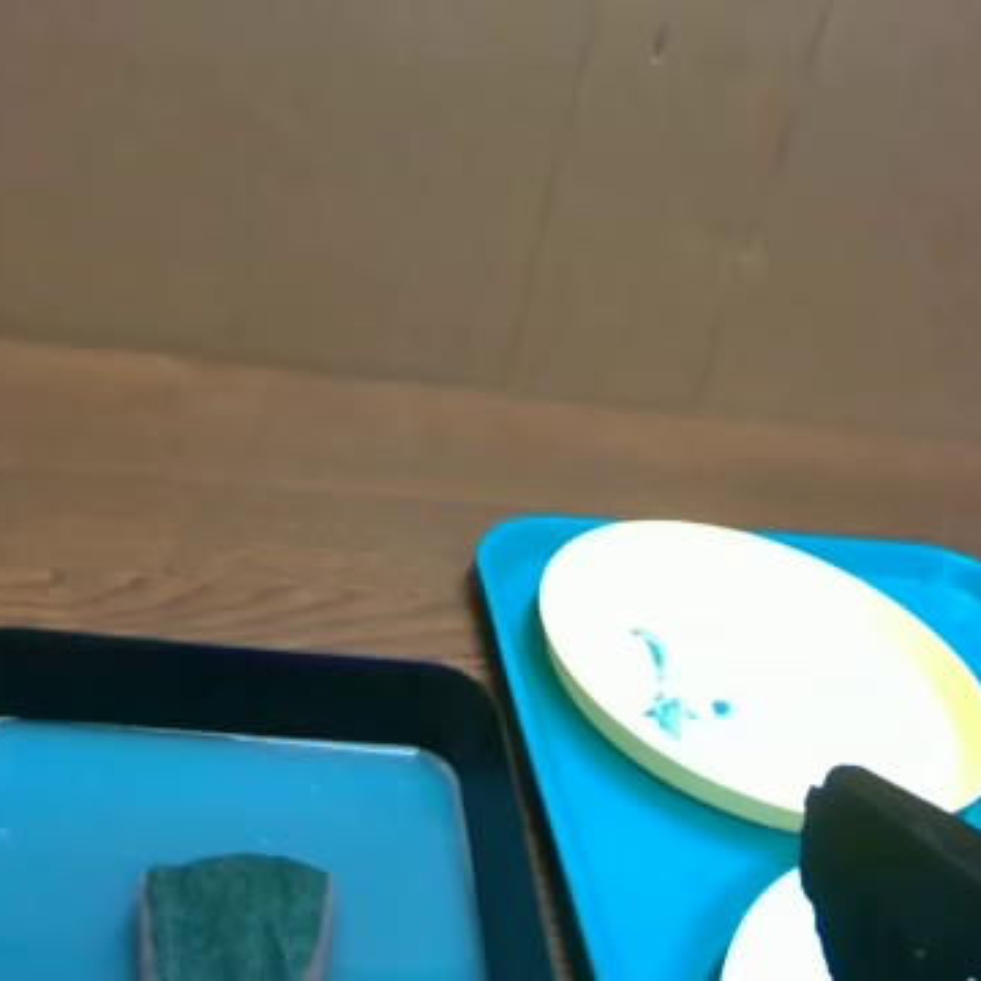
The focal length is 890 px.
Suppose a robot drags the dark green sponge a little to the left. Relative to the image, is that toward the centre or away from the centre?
away from the centre
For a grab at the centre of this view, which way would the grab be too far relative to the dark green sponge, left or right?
right
